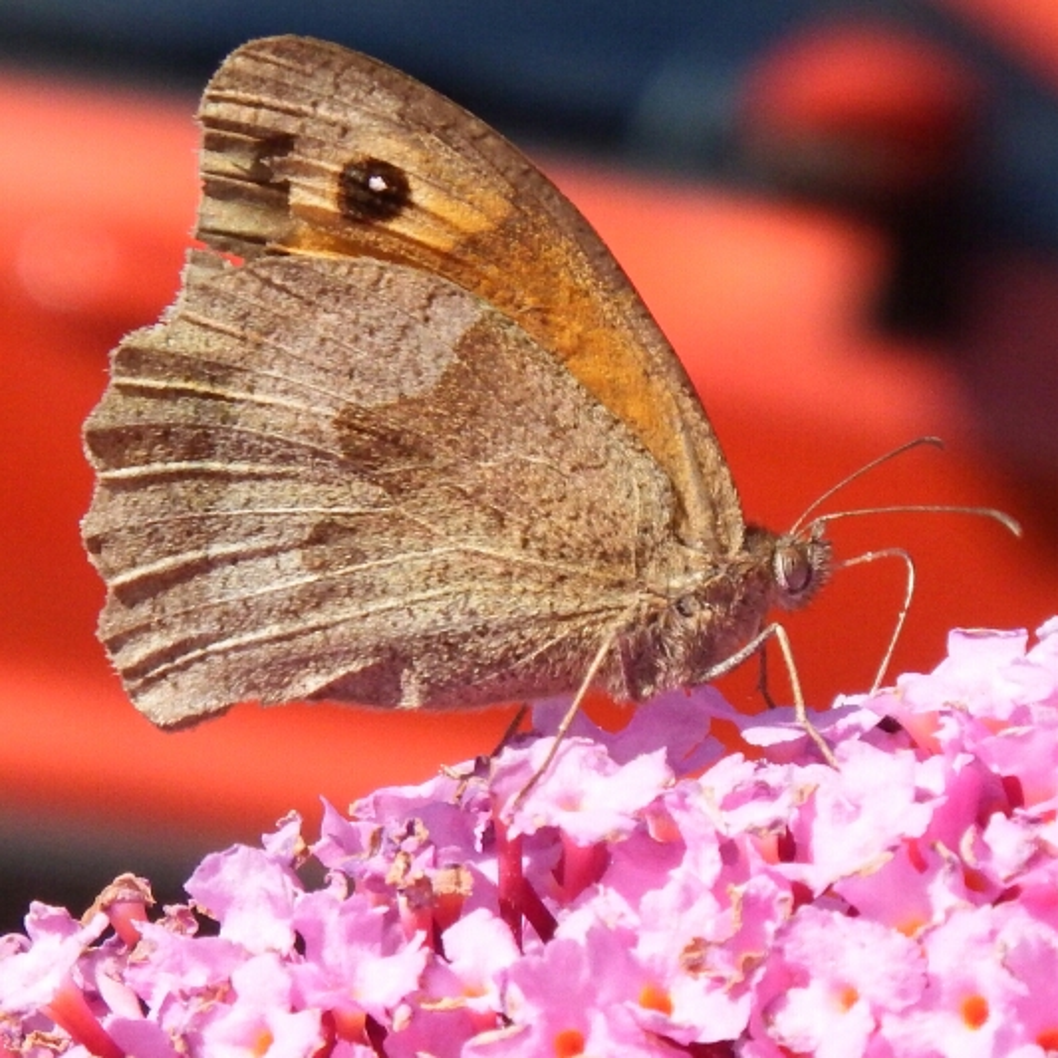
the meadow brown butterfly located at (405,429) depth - 3 in
